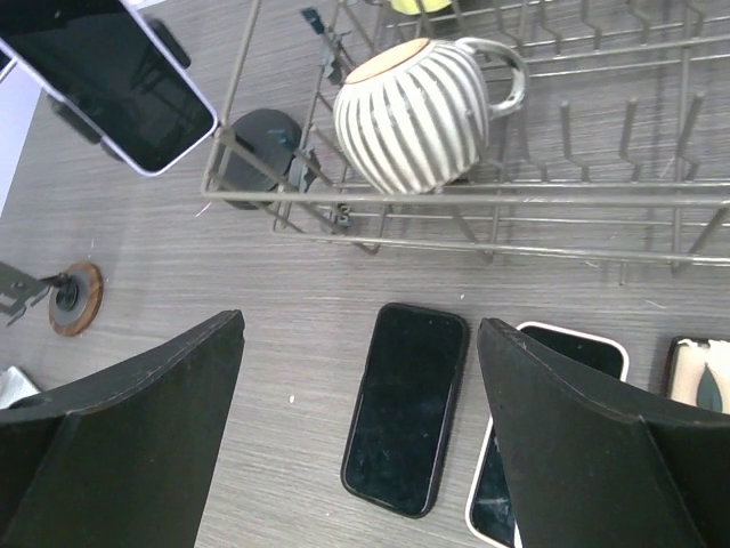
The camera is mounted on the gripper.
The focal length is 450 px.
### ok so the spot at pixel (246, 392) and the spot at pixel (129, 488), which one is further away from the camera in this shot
spot at pixel (246, 392)

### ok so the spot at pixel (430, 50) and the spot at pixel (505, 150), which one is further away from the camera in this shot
spot at pixel (505, 150)

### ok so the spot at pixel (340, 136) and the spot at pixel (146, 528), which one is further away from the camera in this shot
spot at pixel (340, 136)

